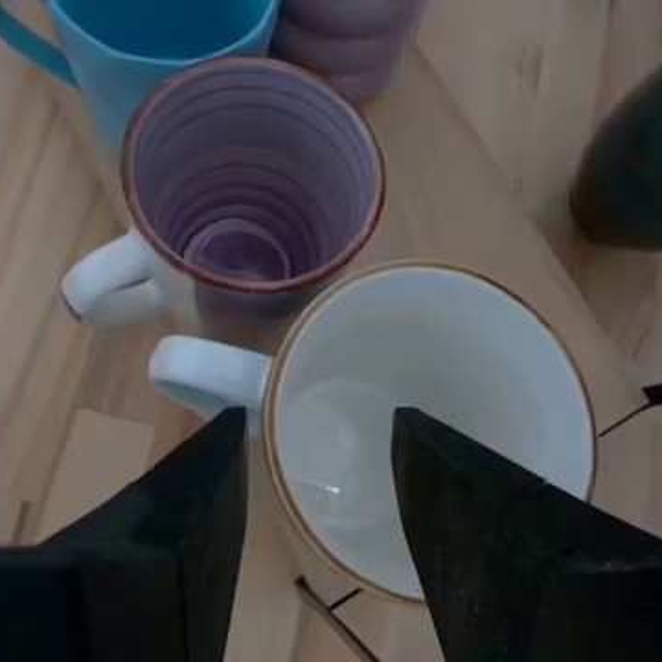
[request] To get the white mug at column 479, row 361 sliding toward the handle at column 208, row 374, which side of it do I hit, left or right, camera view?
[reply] Right.
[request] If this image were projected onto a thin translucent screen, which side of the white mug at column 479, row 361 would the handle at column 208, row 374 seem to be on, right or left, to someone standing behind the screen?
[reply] Right.
